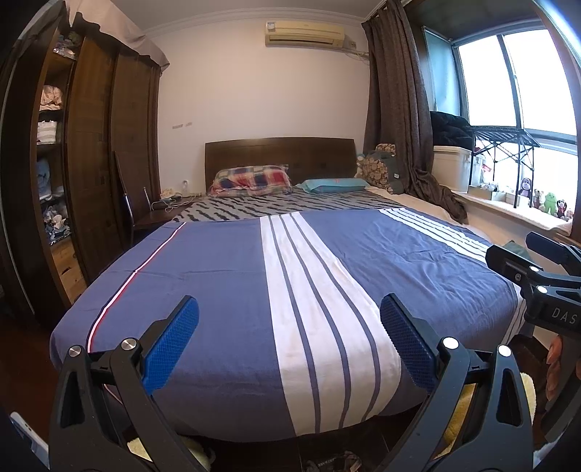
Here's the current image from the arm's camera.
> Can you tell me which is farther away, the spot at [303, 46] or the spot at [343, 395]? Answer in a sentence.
Comparing the spot at [303, 46] with the spot at [343, 395], the object at greater depth is the spot at [303, 46].
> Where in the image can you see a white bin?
[450, 167]
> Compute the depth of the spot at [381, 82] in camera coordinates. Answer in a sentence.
Relative to the camera, the spot at [381, 82] sits at a depth of 170 cm.
